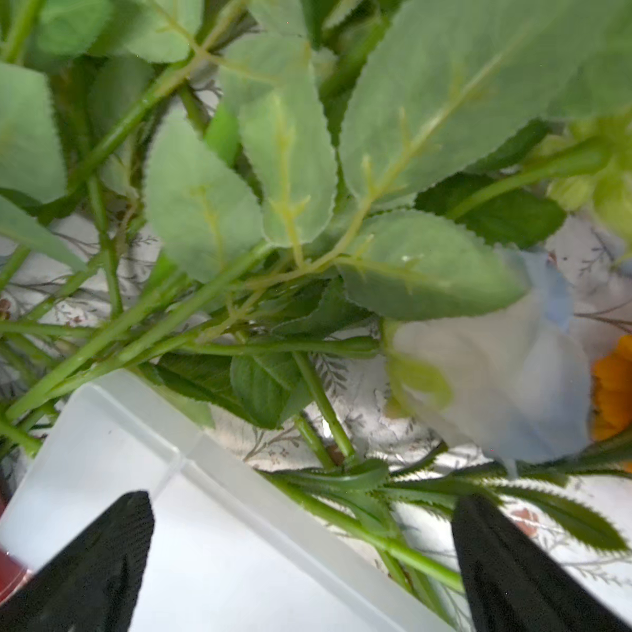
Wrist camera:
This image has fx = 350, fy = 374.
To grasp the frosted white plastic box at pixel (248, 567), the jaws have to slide left.
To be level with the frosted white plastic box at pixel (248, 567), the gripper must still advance 0.3 in.
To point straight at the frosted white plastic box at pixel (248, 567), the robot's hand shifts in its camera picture down.
